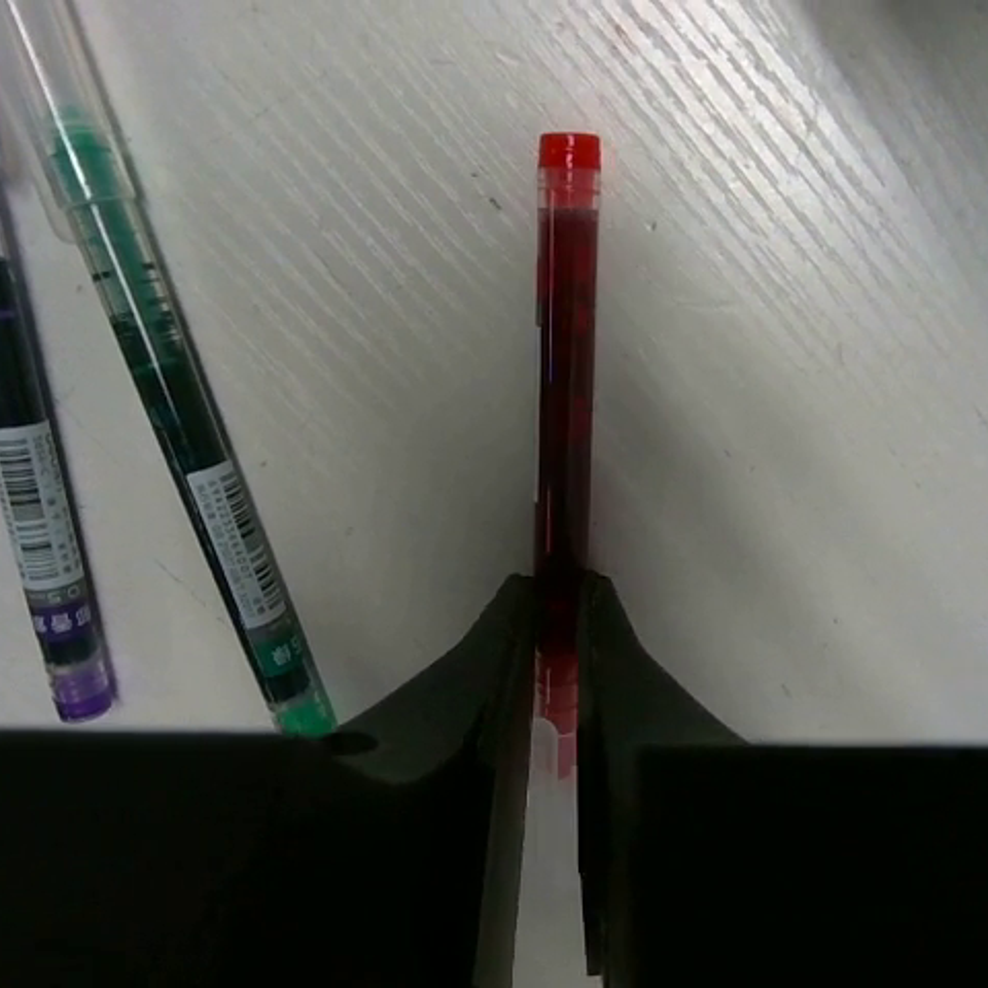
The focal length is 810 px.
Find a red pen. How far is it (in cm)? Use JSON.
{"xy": [569, 155], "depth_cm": 12.4}
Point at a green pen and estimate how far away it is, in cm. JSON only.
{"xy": [33, 52], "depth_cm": 12.1}
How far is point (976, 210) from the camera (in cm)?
12.6
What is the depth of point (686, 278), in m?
0.130
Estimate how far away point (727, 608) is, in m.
0.150
